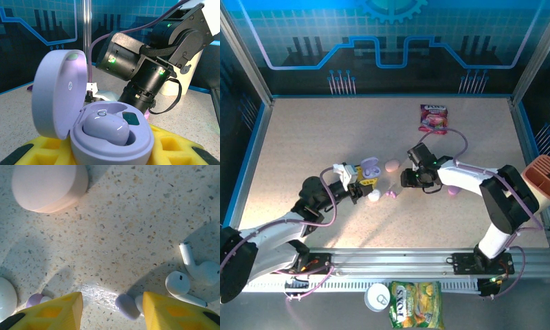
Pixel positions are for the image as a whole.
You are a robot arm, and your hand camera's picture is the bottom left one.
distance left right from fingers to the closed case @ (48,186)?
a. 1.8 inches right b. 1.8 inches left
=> b
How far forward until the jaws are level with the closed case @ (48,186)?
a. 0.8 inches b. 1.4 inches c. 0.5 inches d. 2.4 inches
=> b
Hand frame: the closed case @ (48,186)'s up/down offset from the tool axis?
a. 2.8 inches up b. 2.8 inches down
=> a
